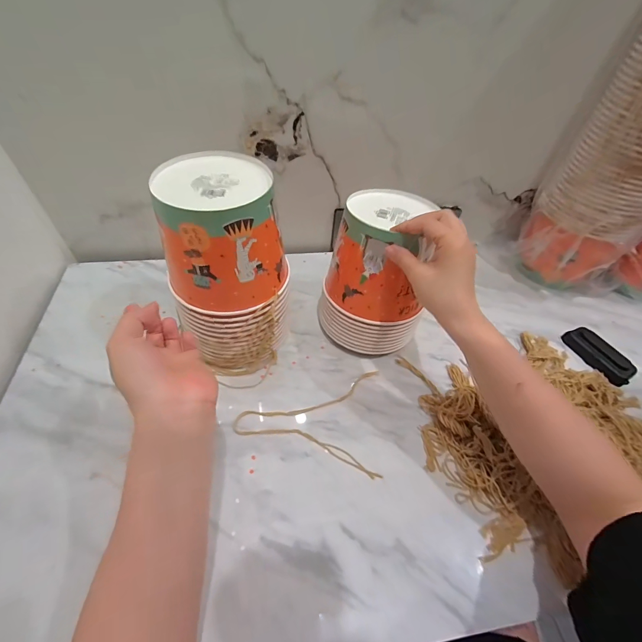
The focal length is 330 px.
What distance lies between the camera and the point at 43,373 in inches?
18.62

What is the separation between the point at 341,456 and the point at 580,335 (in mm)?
462

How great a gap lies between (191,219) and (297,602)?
40.0cm

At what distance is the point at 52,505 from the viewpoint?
37.6 centimetres

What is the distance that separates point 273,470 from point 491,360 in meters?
0.287

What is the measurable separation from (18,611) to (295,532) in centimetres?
27.4

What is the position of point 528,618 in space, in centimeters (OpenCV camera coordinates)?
(21.3, 30.5, 34.0)

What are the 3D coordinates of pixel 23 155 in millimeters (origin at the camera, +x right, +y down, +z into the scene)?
(-473, -264, 526)

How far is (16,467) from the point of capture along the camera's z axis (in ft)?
1.283

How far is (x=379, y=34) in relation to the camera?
446 millimetres

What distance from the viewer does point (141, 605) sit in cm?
23.5

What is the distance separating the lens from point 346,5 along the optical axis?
0.420 meters

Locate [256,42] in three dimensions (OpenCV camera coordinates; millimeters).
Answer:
(-83, -361, 429)

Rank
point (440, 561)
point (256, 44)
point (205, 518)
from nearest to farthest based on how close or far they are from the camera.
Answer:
point (205, 518), point (440, 561), point (256, 44)

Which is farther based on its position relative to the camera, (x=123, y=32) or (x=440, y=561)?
(x=123, y=32)

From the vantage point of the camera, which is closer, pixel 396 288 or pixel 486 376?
pixel 486 376

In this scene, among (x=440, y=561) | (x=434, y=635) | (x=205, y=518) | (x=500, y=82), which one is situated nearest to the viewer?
(x=205, y=518)

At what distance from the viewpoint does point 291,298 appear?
600mm

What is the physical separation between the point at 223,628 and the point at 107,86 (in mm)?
869

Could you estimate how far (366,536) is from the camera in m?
0.376

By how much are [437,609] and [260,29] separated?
2.296 feet

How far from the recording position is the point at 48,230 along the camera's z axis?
1.840 ft

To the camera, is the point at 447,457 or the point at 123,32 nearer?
the point at 447,457
